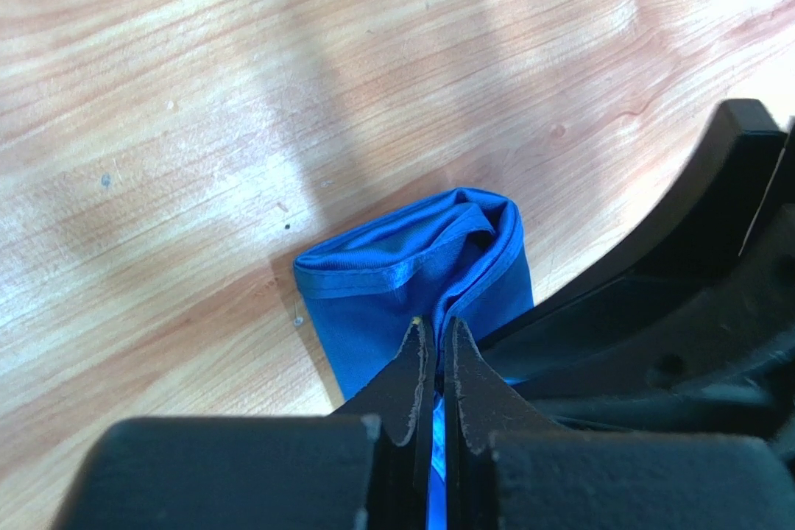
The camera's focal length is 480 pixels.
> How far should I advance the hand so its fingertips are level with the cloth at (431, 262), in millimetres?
~16 mm
